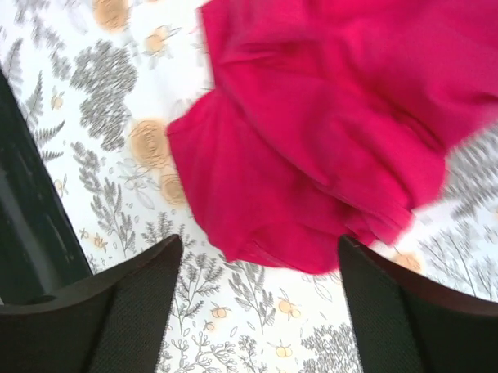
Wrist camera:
**Question:** Where does the magenta cloth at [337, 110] sit laterally compared with the fingertips?
**Answer:** right 45 mm

**Question:** How far must the jaws travel forward to reach the level of the magenta cloth?
**Answer:** about 80 mm

